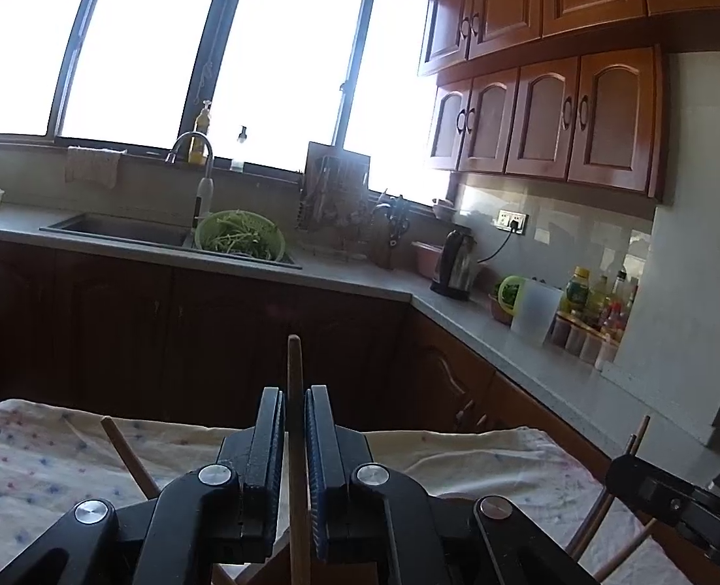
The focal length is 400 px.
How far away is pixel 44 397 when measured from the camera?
947 millimetres

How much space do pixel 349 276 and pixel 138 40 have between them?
4.662ft

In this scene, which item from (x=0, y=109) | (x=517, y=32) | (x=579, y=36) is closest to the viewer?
(x=579, y=36)

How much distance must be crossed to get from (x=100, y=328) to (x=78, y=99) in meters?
1.164

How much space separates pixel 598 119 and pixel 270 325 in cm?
113.3

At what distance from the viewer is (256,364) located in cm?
115.8

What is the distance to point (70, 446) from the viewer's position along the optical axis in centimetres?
30.0

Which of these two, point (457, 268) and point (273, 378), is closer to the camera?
point (273, 378)

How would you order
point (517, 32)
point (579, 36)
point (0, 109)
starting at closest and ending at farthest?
point (579, 36), point (517, 32), point (0, 109)

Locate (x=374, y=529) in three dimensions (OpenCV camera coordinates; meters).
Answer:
(0.005, 0.046, 0.070)

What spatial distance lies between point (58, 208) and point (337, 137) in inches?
49.63

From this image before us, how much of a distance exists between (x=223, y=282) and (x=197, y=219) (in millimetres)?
438

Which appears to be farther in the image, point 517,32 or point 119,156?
point 119,156

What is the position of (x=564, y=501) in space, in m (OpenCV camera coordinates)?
(0.290, 0.275, 0.444)

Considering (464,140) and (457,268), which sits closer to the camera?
(457,268)

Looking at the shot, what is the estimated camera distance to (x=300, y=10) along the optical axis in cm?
155.5

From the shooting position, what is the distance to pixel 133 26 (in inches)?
51.82

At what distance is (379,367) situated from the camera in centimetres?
129.9

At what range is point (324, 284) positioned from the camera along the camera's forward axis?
45.48 inches

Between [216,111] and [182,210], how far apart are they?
49.7 centimetres

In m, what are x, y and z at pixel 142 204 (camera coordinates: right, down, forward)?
(-0.831, -0.347, 1.372)

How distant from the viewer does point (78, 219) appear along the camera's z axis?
1.124 meters

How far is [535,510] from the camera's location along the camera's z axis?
1.384ft
